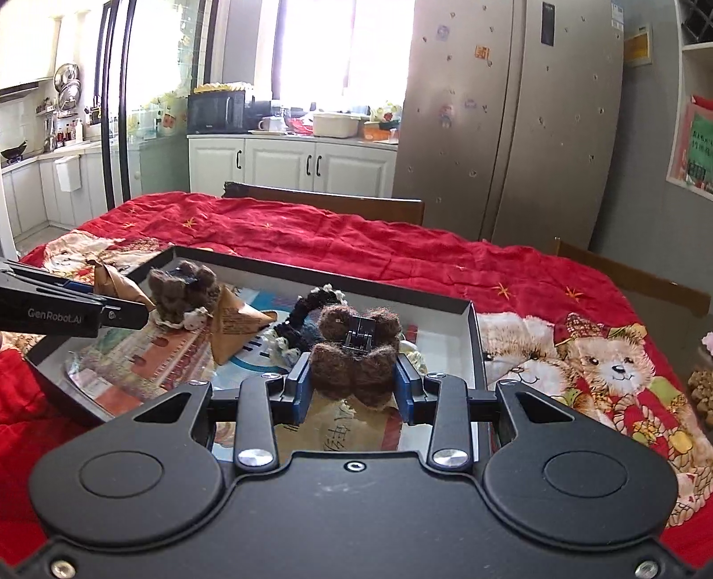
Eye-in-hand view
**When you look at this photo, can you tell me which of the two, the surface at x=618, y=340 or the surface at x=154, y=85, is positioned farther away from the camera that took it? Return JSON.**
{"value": "surface at x=154, y=85"}

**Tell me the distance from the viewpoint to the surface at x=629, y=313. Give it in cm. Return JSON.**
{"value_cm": 34.8}

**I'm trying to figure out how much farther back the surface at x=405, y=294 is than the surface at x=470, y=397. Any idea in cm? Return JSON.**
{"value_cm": 20.8}

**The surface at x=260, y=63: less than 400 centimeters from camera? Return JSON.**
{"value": true}

